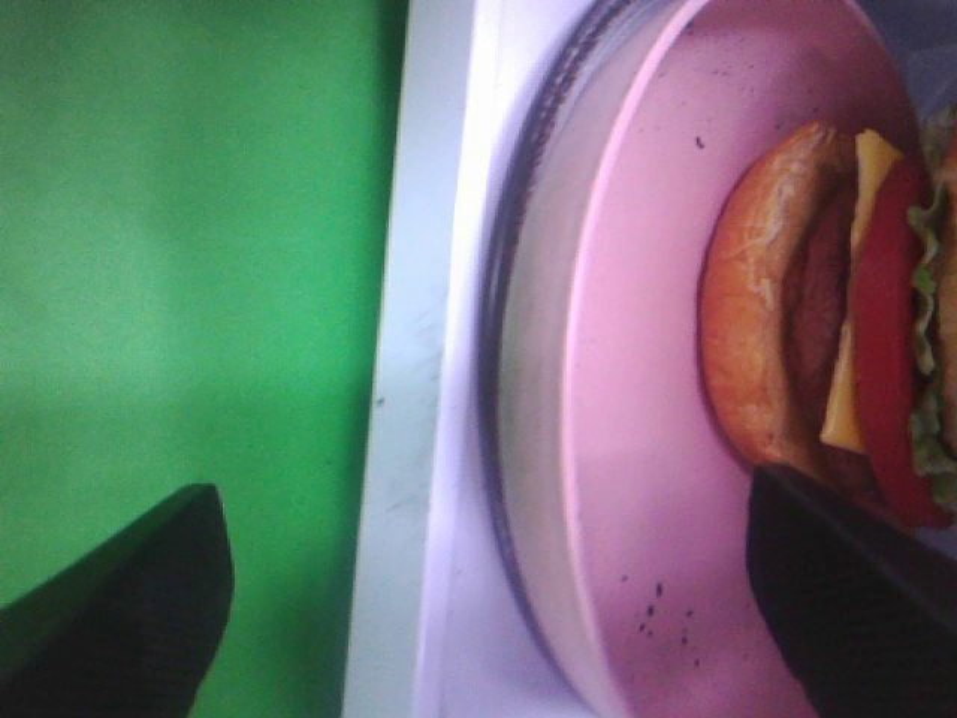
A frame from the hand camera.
> Compute the x-y correction (tool frame, no approach) needed to point the gripper at the burger @ (823, 343).
A. left 9 cm, up 0 cm B. right 9 cm, up 0 cm
B. right 9 cm, up 0 cm
> Is the pink plate @ (645, 374) leftward or rightward of the gripper?
A. right B. left
A. right
> Robot, how far forward along the tool axis is the pink plate @ (645, 374) from your fingertips?
A. 7 cm B. 15 cm
A. 7 cm
> In gripper-forward terms, how far away is the burger @ (823, 343) from the tips?
A. 1 cm B. 4 cm C. 2 cm D. 7 cm
D. 7 cm
